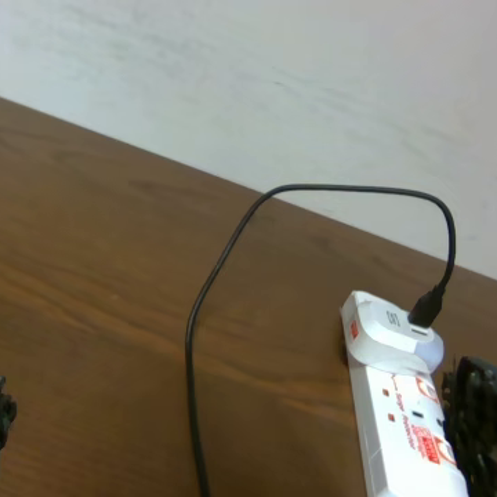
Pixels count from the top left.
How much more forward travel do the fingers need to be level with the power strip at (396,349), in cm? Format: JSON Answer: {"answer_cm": 19.8}
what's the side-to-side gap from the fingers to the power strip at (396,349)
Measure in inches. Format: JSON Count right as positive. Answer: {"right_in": 5.3}
